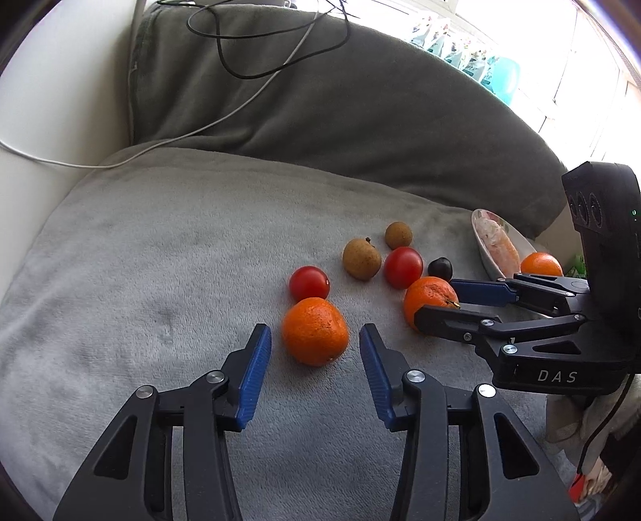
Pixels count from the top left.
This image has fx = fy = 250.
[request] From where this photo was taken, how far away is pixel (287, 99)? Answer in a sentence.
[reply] In camera coordinates, pixel (287, 99) has a depth of 0.241 m.
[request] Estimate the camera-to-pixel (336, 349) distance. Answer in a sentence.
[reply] Pixel (336, 349) has a depth from the camera of 0.119 m.
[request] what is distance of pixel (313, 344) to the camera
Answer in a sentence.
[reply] The range from the camera to pixel (313, 344) is 0.115 m.
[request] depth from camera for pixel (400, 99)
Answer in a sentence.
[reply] The distance between the lens and pixel (400, 99) is 0.238 m.
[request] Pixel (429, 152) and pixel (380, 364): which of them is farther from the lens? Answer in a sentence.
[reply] Of pixel (429, 152) and pixel (380, 364), the one farther from the camera is pixel (429, 152).
